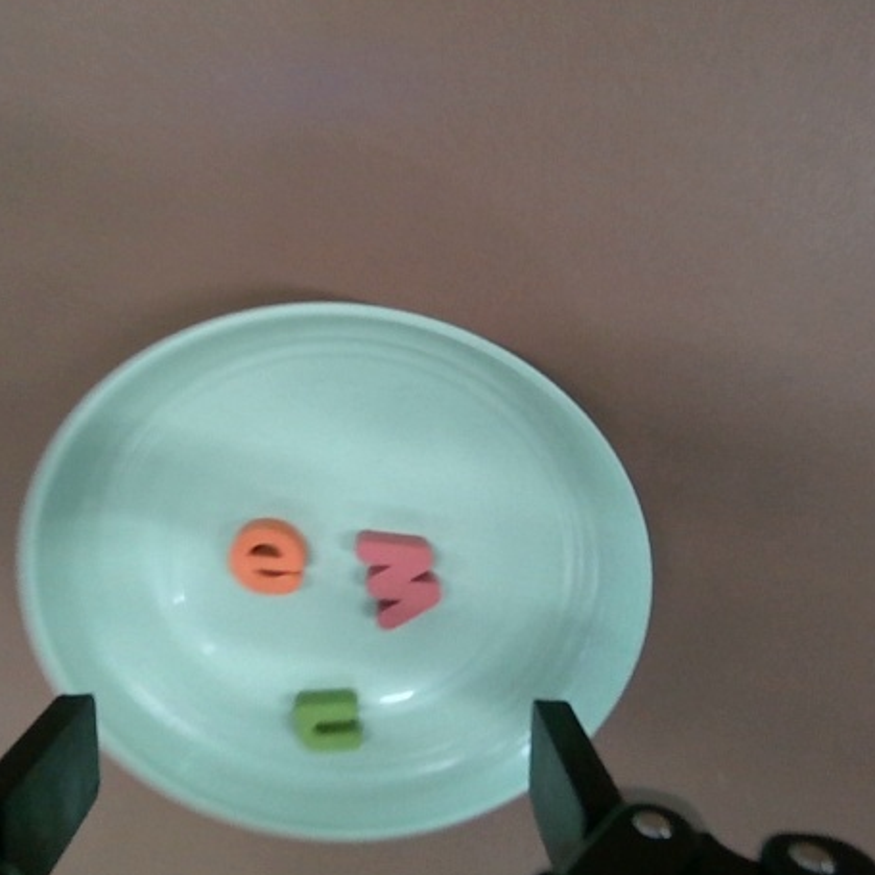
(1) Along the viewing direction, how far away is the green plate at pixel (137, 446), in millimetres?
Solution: About 236 mm.
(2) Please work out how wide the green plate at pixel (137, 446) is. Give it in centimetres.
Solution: I'd say 19.7 cm.
